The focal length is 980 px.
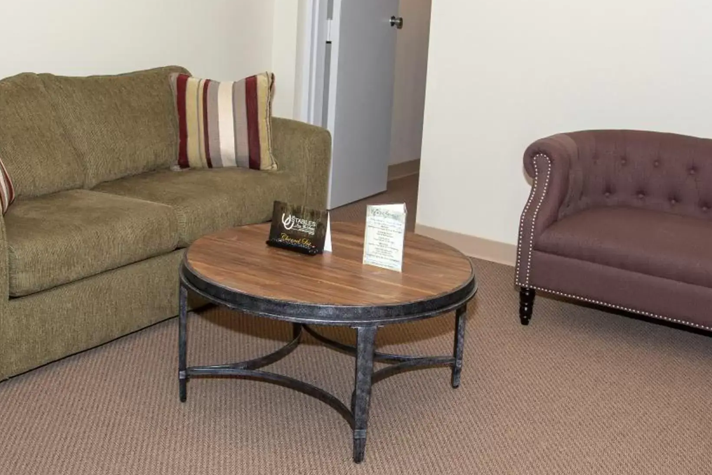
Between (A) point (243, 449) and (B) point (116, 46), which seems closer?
(A) point (243, 449)

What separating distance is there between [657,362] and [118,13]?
2.82m

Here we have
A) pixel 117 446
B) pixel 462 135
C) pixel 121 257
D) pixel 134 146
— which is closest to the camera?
pixel 117 446

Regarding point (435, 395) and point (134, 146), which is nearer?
point (435, 395)

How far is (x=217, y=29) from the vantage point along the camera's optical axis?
16.7 ft

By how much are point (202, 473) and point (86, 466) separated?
32 centimetres

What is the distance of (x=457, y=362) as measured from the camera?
10.8 feet

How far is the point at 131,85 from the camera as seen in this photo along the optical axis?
4.31 metres

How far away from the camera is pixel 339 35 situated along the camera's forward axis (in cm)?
543

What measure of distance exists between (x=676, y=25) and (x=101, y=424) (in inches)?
114

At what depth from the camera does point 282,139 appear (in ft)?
14.4

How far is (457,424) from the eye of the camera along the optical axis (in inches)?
122

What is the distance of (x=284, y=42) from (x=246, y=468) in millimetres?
3186

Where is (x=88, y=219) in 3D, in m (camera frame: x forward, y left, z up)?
(3.41, 0.92, 0.07)

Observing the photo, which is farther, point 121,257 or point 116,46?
point 116,46

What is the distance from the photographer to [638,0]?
14.1 ft

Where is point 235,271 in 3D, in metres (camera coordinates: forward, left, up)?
(2.94, 0.36, -0.10)

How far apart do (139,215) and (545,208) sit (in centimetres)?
156

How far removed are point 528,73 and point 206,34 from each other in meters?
1.67

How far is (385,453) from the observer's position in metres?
2.91

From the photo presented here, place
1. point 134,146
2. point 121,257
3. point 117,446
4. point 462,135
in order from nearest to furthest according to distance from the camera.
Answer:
point 117,446
point 121,257
point 134,146
point 462,135

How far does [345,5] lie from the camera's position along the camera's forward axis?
5.42m

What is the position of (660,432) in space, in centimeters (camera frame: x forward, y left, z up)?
(312, -97, -62)
